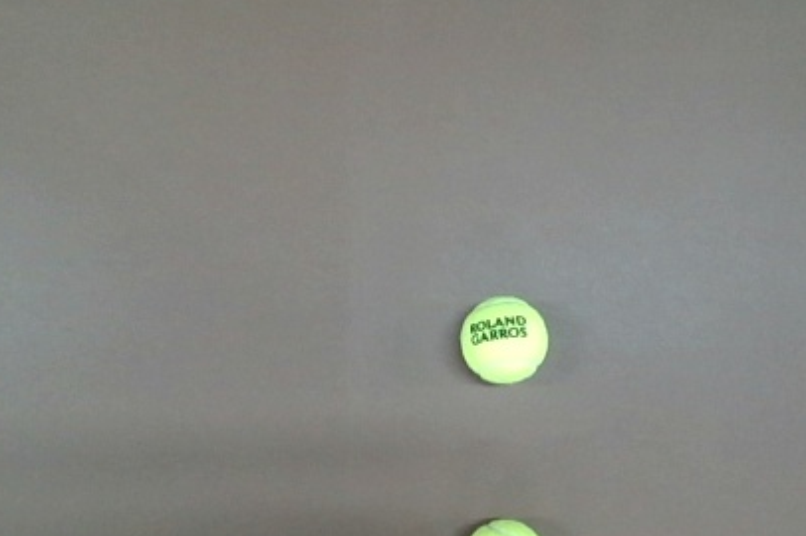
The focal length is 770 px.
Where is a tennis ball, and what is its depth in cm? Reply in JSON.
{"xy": [503, 330], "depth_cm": 57.5}
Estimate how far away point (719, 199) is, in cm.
63.3
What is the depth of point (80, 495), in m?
0.64
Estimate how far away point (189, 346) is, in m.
0.64
